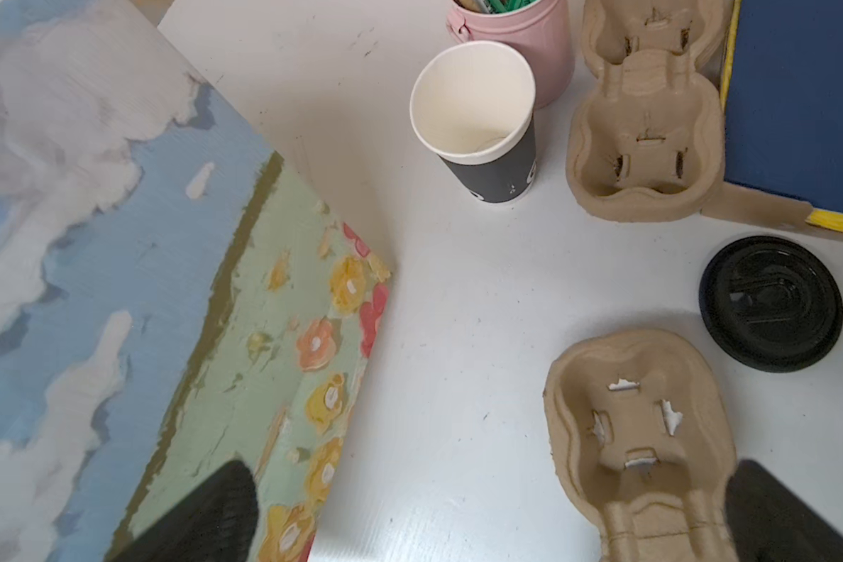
Lateral offset direction of the round black lid at pixel [770, 300] relative to the TCP: left or right?
1. right 2. left
Answer: 1
How far do I need to slide sideways to line up with the bumpy brown cardboard tray at pixel [642, 167]?
1. right 5 inches 2. left 5 inches
Answer: 1
Does the extended centerline of the gripper come within 1 inch of the cup at pixel [472, 98]?
1. No 2. Yes
Answer: 2
By how much should the gripper move forward to bring its tips level with the bumpy brown cardboard tray at pixel [642, 167]?
1. 20 inches 2. 11 inches
Answer: 2
What forward distance along the tool axis separates the fingertips from the cup at pixel [472, 98]?
1. 2 inches 2. 11 inches 3. 22 inches 4. 5 inches
Answer: 2
